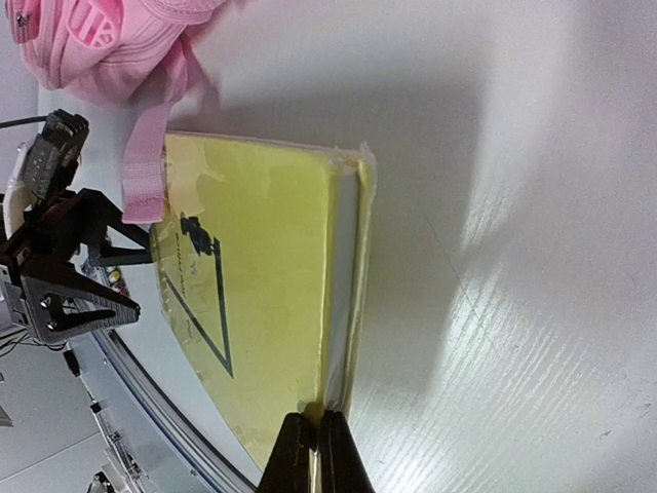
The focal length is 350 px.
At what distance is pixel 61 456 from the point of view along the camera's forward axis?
1.281m

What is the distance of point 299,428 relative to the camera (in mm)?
83

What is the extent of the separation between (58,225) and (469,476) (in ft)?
0.984

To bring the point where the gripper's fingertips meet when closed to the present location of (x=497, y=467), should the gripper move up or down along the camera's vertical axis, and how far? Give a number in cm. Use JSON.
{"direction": "down", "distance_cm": 5.5}

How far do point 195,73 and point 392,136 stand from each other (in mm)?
137

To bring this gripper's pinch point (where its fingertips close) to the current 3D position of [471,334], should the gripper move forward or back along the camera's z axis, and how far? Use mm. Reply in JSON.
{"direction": "forward", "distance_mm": 35}

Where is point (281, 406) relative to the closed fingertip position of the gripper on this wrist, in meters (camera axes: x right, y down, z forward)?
(-0.016, 0.003, 0.018)

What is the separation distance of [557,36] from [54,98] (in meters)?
0.653

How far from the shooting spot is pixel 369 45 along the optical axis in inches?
4.84

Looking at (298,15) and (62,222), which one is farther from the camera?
(62,222)

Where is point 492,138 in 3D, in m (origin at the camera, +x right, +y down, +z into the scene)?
(0.058, -0.037, 0.106)

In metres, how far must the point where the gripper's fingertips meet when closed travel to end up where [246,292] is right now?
0.051

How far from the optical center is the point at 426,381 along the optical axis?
0.147 metres

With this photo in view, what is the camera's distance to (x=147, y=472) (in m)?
0.671

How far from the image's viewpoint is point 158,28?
143mm

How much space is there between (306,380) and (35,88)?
0.839 metres

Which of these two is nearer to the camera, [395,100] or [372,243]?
[395,100]

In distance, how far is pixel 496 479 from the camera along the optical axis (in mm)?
134

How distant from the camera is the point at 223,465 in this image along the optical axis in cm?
32.1

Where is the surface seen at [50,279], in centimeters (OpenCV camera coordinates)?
(-16.5, 2.0, 17.2)

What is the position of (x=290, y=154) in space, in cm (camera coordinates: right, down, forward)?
(-0.8, -2.3, 8.5)

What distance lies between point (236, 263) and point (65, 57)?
196 mm

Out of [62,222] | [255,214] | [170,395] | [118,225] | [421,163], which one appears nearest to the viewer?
[255,214]

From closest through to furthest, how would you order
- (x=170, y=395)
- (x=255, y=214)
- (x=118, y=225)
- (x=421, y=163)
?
(x=255, y=214), (x=421, y=163), (x=118, y=225), (x=170, y=395)

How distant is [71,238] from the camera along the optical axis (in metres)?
0.232

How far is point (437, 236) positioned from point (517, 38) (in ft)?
0.256

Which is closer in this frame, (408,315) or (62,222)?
(408,315)
